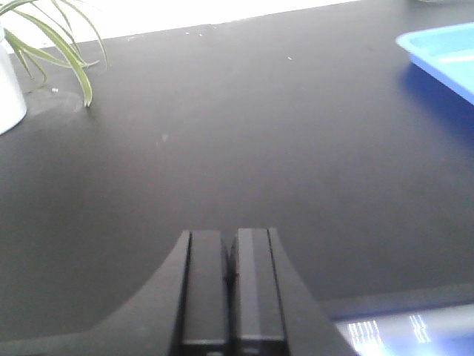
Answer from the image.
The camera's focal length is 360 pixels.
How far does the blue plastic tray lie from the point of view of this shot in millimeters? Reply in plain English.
Maybe 526 millimeters.
